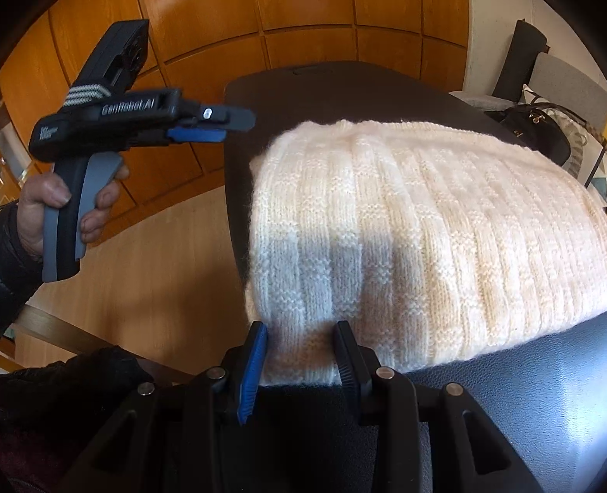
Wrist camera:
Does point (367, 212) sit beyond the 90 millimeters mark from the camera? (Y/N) Y
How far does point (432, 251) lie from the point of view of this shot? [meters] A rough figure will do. 0.10 meters
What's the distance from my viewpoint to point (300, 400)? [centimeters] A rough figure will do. 11 centimeters
